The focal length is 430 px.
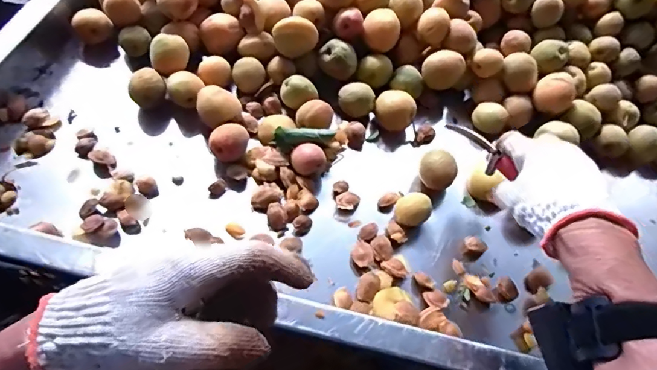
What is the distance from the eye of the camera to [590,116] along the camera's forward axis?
497 millimetres

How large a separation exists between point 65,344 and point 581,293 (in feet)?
0.980

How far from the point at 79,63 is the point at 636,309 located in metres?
0.601

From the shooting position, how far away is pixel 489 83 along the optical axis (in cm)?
52.0

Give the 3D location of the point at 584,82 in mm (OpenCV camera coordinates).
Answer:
(307, -123, 518)

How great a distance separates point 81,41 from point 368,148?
1.242ft

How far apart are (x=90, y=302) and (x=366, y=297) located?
0.755ft

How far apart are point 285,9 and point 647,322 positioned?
46.9 centimetres

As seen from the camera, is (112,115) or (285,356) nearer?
(112,115)

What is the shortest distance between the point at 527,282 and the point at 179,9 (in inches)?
18.91

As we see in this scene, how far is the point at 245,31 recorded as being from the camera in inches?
20.35

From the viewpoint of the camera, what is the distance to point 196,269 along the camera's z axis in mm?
235

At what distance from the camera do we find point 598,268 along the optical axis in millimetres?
265

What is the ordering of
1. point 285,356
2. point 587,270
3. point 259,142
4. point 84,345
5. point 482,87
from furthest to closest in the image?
point 285,356, point 482,87, point 259,142, point 587,270, point 84,345

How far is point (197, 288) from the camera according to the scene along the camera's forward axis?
0.236 meters

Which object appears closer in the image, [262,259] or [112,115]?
[262,259]

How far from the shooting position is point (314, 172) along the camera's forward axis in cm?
44.4

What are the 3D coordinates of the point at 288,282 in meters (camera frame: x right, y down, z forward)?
(-0.025, 0.060, 0.266)

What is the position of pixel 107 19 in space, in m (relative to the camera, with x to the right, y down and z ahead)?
(-0.269, -0.202, 0.523)

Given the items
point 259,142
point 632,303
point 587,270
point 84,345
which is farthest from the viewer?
point 259,142

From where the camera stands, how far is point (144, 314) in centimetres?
22.6

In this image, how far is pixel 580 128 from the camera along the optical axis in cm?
50.0
